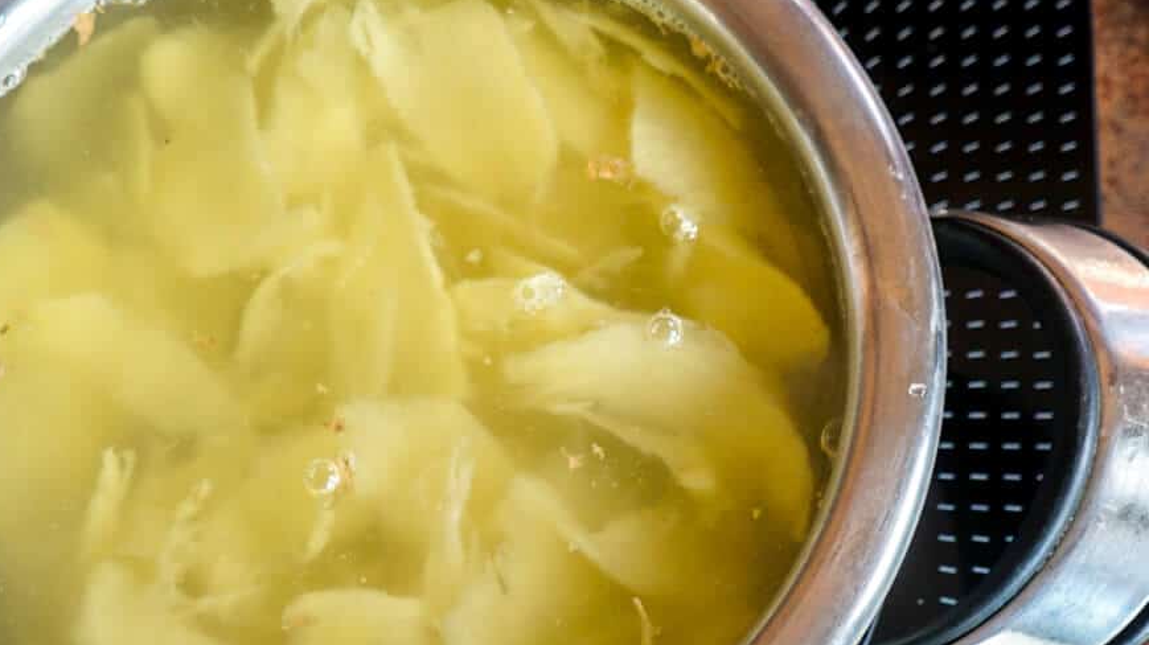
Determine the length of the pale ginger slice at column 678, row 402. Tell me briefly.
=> It comes to about 5.2 centimetres.
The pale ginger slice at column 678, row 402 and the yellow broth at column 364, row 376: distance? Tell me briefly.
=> About 5.2 centimetres, straight-line.
